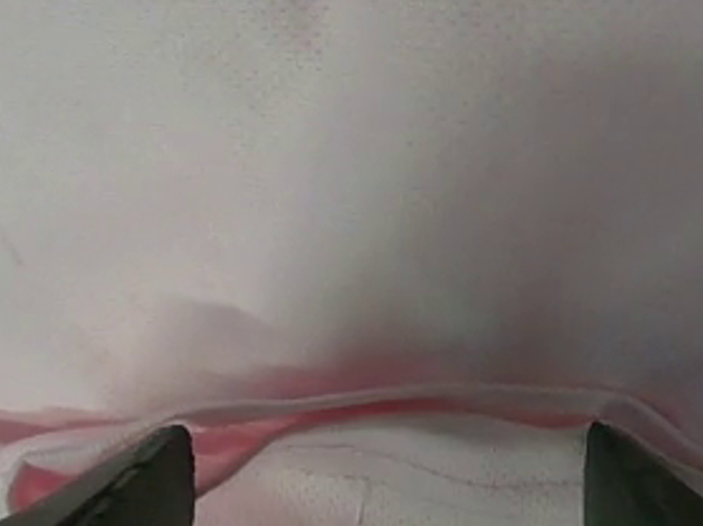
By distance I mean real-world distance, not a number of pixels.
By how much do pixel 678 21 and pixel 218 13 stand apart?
0.209ft

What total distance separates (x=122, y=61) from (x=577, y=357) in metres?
0.082

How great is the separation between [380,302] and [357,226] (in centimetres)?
1.3

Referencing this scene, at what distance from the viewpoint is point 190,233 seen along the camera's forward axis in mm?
165

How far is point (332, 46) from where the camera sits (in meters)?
0.139

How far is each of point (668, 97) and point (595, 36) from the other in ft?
0.039

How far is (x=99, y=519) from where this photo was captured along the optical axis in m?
0.106

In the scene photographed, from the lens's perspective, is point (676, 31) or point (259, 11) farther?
point (259, 11)

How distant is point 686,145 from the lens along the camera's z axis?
0.407 feet

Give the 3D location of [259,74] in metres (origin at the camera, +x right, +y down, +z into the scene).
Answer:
(-0.013, -0.027, 0.146)

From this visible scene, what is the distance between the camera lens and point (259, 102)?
148mm

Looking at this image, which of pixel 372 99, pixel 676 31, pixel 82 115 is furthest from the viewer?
pixel 82 115

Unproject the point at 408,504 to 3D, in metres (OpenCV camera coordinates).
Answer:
(0.010, 0.043, 0.173)

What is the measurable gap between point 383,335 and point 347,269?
1.2 cm

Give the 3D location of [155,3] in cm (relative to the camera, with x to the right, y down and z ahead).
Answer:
(-2.8, -3.7, 14.9)

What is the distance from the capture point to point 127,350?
185mm

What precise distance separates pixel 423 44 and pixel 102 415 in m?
0.104

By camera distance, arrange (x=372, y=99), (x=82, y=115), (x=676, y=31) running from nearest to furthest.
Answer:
(x=676, y=31)
(x=372, y=99)
(x=82, y=115)

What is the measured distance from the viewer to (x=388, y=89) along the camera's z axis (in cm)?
13.9

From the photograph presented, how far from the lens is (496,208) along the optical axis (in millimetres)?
139

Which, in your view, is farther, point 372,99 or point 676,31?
point 372,99

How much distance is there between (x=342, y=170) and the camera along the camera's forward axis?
0.147 meters
